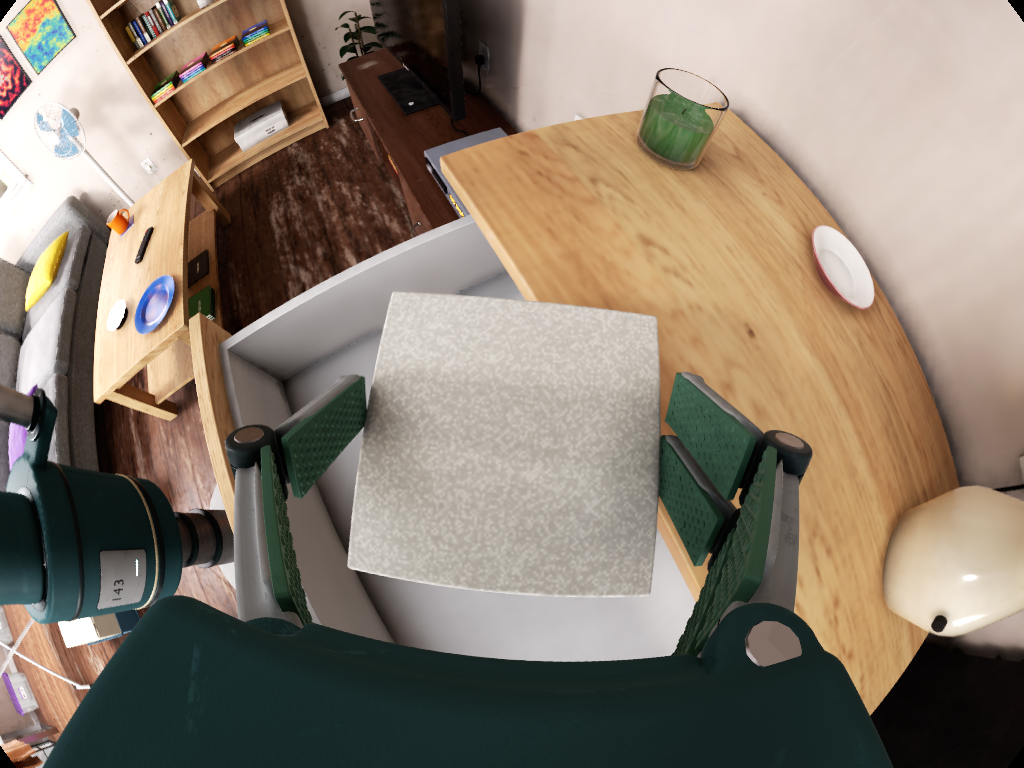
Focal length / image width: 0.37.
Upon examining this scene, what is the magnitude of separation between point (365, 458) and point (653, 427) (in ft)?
0.473

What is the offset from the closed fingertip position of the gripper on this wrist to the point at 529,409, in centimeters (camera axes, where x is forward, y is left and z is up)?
(0.7, -0.7, 0.5)

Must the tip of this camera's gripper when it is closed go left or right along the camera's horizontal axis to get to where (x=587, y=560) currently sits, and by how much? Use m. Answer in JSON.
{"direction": "right", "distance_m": 0.034}

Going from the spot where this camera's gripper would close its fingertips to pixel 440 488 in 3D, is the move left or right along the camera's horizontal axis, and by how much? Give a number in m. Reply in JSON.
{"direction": "left", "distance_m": 0.035}

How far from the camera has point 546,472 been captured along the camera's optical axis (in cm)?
17.4

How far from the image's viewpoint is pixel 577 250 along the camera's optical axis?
29.8 cm

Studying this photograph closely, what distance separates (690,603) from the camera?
380 mm

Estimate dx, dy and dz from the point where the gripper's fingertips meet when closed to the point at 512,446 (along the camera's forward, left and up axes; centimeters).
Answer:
(0.2, 0.1, -1.2)

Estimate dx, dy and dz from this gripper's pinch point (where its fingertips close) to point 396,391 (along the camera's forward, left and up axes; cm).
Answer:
(0.9, 5.9, 1.4)

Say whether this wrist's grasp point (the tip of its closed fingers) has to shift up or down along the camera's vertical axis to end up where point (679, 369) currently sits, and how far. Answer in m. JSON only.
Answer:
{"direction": "up", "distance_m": 0.028}

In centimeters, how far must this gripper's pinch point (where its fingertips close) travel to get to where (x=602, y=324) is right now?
7.1

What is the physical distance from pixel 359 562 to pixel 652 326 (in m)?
0.196

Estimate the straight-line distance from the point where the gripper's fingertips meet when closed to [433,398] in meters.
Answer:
0.042

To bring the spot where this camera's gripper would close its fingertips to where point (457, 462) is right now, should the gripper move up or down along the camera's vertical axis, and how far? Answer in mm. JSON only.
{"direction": "down", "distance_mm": 20}

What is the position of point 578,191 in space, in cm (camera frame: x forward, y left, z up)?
(31.9, -6.2, 18.0)

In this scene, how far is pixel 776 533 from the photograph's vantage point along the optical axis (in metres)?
0.062

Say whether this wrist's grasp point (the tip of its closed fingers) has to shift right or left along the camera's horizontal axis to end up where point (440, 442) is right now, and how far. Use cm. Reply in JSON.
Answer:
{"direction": "left", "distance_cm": 3.5}

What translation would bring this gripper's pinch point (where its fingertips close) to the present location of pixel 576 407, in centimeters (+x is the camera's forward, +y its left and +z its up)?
(0.8, -3.0, 0.6)

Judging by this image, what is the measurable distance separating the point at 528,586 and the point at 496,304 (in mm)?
143

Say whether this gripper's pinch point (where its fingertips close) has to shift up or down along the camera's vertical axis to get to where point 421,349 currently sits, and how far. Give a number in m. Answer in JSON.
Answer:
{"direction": "up", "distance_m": 0.035}
